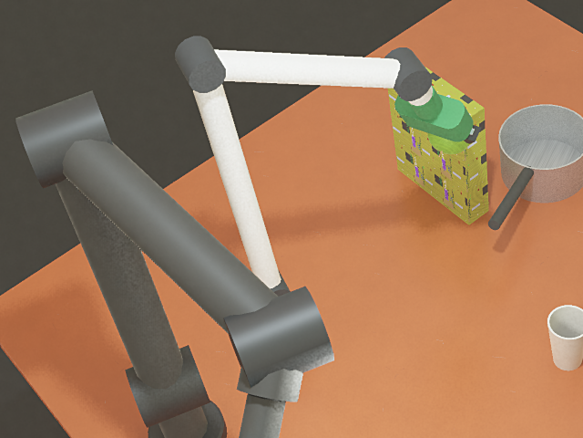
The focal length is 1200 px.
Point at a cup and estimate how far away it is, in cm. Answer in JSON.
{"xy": [567, 337], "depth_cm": 202.7}
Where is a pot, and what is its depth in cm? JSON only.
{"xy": [539, 148], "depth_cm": 235.1}
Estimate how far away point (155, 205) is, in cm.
152.9
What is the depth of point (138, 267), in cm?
174.1
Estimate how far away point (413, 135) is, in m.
2.236
